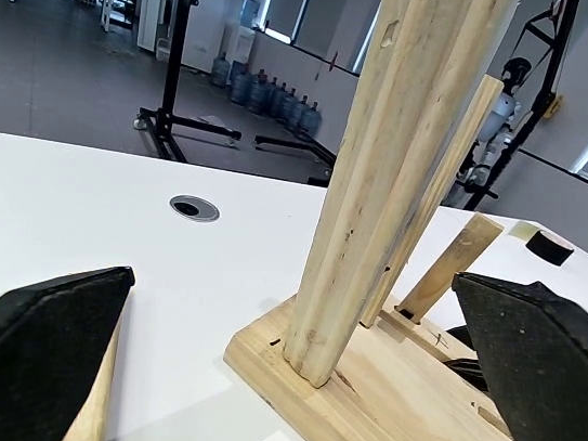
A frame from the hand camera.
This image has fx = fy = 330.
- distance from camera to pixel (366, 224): 0.158 meters
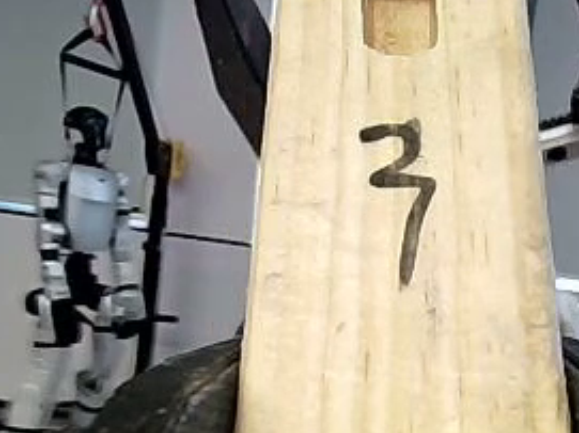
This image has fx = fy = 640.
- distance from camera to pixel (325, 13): 0.103 meters
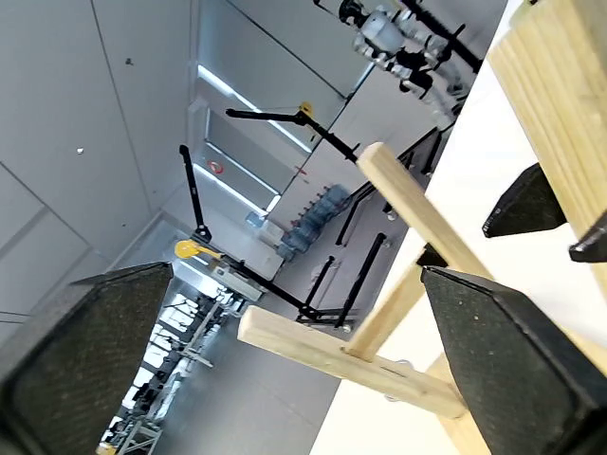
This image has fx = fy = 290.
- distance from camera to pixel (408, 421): 0.336 meters
